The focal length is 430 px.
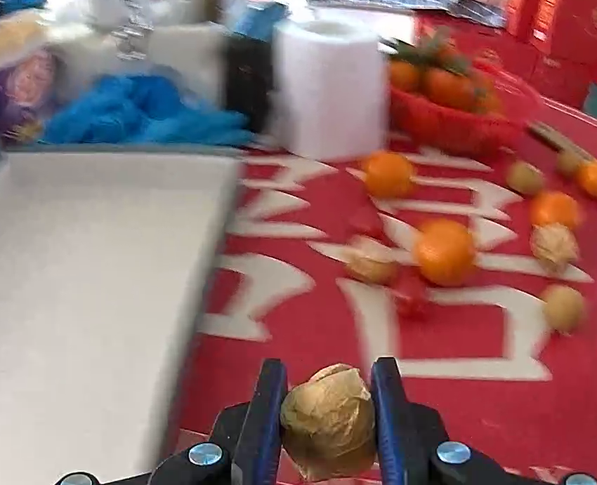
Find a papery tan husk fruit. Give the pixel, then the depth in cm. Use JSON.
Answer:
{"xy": [329, 434], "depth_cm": 9.6}

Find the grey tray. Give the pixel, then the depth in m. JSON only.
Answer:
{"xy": [8, 290], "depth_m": 0.228}

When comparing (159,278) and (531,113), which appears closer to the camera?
(159,278)

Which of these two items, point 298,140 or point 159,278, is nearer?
point 159,278

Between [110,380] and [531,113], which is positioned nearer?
[110,380]

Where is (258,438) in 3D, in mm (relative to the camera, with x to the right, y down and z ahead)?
(-9, 40, 82)

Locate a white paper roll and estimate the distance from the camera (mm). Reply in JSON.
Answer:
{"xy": [331, 94], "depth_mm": 300}

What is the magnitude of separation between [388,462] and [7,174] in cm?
34.9

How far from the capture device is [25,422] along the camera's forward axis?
0.549ft

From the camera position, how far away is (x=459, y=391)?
0.192m

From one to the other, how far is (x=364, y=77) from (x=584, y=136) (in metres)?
0.302

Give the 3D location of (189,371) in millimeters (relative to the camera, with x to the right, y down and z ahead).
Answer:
(-53, 62, 199)

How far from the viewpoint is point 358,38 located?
280mm

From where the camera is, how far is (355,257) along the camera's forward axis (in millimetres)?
230

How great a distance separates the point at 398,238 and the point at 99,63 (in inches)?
11.07

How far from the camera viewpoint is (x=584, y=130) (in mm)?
422

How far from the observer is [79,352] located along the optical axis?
0.657ft

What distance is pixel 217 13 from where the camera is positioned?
30.8 cm

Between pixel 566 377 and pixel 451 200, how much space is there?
15.6 centimetres

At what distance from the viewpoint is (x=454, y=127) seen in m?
0.321
